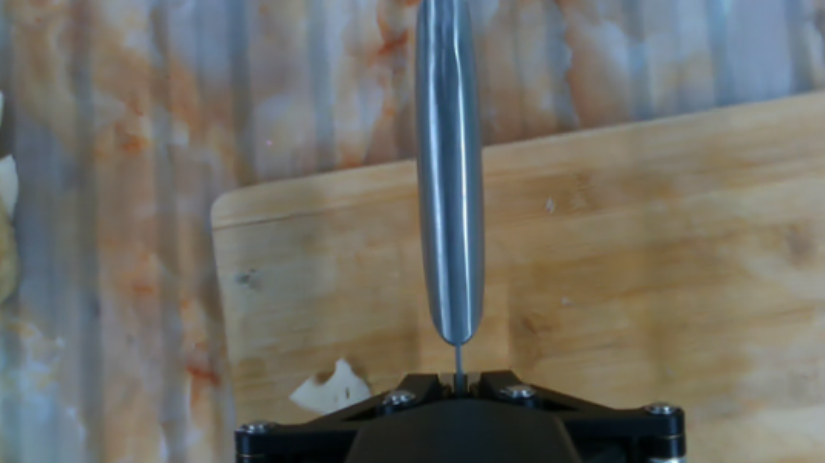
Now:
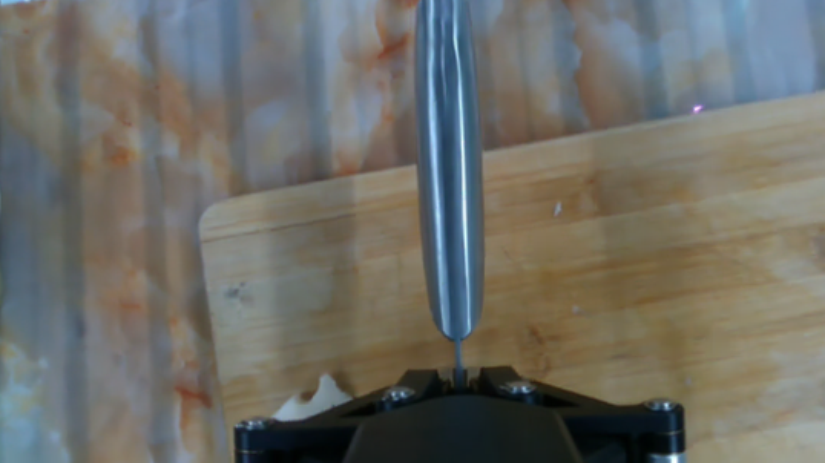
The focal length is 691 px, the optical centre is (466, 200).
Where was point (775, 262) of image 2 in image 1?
[749, 257]
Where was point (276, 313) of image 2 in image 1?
[284, 298]
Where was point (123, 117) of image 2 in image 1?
[134, 106]
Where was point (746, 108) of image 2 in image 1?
[727, 111]
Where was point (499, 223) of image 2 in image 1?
[494, 216]
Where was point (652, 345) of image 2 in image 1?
[633, 332]
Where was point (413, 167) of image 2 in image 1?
[413, 163]
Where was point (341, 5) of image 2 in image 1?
[345, 2]
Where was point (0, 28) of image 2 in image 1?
[13, 16]
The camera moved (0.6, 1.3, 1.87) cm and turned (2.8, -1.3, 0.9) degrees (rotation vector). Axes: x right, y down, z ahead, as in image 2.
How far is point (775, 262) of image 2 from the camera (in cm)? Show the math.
Same point in image 1: (749, 257)
Lens distortion: small
Corrected for the turn = (749, 257) rotated by (-2.8, 1.3, -0.9) degrees = (770, 287)
Parallax in y = 287 - 262 = 25 px
Pixels from centre = 287 - 200 = 87 px
Depth = (focal length * move down - pixels from centre * move ahead) / parallax = (691 * 1.3 - 87 * 1.87) / 25 = (898.3 - 162.69) / 25 = 735.61 / 25 = 29.4 cm
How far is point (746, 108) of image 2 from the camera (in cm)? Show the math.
Same point in image 1: (727, 111)
Lens distortion: small
Corrected for the turn = (727, 111) rotated by (-2.8, 1.3, -0.9) degrees = (742, 140)
Parallax in y = 140 - 108 = 32 px
Pixels from centre = 140 - 200 = -60 px
Depth = (focal length * move down - pixels from centre * move ahead) / parallax = (691 * 1.3 - (-60) * 1.87) / 32 = (898.3 - (-112.2)) / 32 = 1010.5 / 32 = 31.6 cm
